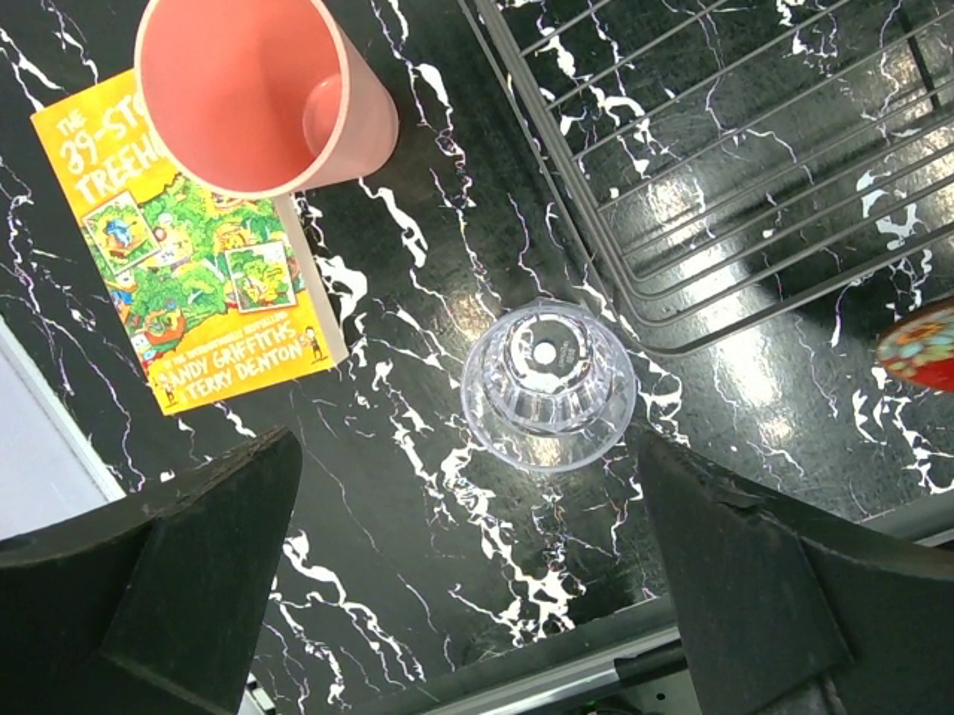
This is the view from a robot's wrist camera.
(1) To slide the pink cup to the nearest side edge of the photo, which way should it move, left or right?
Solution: Left
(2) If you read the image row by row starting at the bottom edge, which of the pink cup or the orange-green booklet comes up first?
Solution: The orange-green booklet
